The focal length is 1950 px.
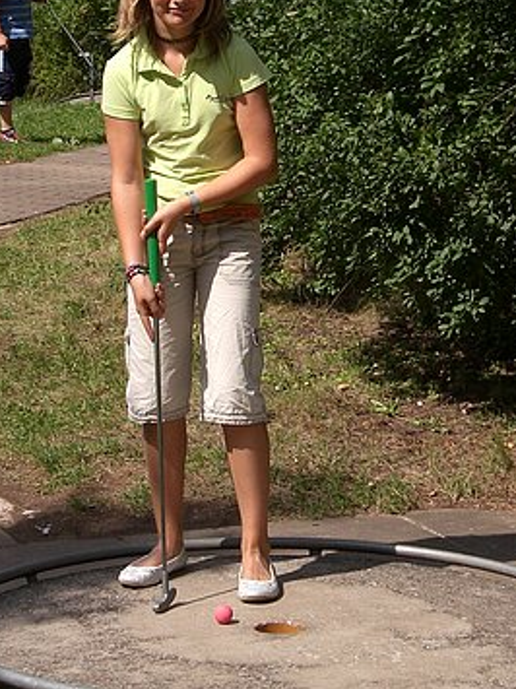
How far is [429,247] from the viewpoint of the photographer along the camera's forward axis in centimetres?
829

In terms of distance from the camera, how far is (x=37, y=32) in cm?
2474

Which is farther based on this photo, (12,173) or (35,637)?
(12,173)

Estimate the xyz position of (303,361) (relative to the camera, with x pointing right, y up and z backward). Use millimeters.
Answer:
(218, -83, -9350)

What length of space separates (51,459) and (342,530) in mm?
1377

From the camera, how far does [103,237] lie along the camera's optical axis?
1241cm

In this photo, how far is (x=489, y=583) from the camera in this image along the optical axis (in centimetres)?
608

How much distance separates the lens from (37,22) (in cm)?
2471

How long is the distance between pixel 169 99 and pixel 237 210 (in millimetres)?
389

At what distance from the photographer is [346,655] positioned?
211 inches

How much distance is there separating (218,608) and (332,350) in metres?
3.94

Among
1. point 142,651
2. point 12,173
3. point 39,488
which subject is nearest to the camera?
point 142,651

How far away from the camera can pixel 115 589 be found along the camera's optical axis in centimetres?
599

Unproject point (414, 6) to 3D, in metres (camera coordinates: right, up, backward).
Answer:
(0.69, 1.49, -8.53)

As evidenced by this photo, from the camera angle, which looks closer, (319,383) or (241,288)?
(241,288)

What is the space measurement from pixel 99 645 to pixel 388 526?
73.1 inches

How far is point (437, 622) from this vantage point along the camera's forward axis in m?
5.64

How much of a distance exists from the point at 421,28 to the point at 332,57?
0.46 m

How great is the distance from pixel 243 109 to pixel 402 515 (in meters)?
2.03

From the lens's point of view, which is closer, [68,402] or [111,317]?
[68,402]

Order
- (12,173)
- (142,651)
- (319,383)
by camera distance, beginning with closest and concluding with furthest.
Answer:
(142,651) < (319,383) < (12,173)

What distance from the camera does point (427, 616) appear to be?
18.7 ft

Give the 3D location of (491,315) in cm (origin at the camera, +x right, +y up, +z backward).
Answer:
(103, 13, -857)
